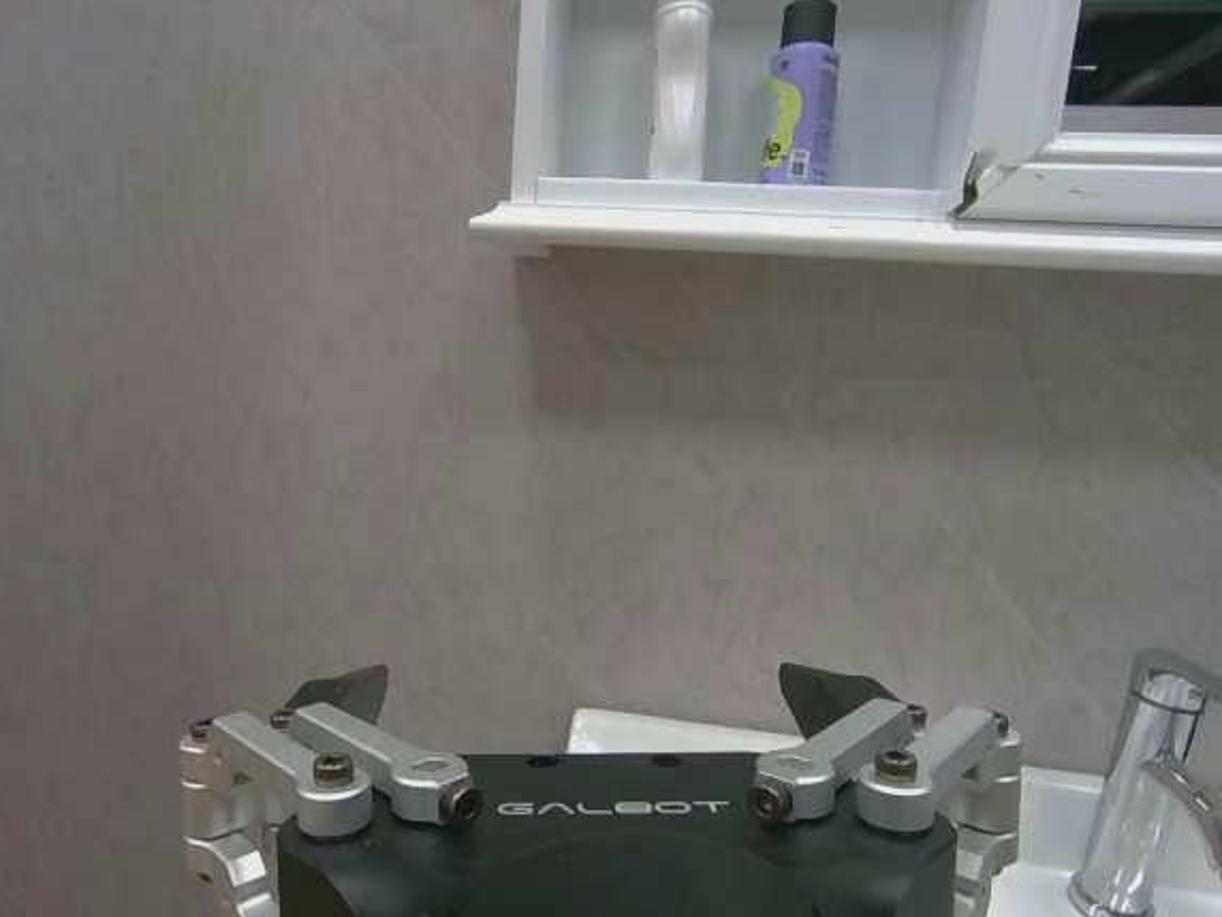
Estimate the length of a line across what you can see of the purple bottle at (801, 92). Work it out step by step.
True size: about 4.2 cm
Endpoints: (769, 90), (835, 95)
Apparent size = sqrt((835 - 769)^2 + (95 - 90)^2) = 66 px
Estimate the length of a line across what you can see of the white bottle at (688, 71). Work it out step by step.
True size: about 3.5 cm
Endpoints: (655, 70), (709, 73)
Apparent size = sqrt((709 - 655)^2 + (73 - 70)^2) = 54 px
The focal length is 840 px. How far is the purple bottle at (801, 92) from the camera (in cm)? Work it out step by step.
Distance from the camera = focal length * true size / apparent size = 840 * 4.2 / 66 = 53.5 cm
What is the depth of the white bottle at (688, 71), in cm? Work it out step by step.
Distance from the camera = focal length * true size / apparent size = 840 * 3.5 / 54 = 54.4 cm
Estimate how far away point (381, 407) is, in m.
0.689
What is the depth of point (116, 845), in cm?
80.5
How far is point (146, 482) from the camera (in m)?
0.735
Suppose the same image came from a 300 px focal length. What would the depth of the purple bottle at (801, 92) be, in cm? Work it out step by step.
Distance from the camera = focal length * true size / apparent size = 300 * 4.2 / 66 = 19.1 cm
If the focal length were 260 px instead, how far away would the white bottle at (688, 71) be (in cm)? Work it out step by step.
Distance from the camera = focal length * true size / apparent size = 260 * 3.5 / 54 = 16.9 cm
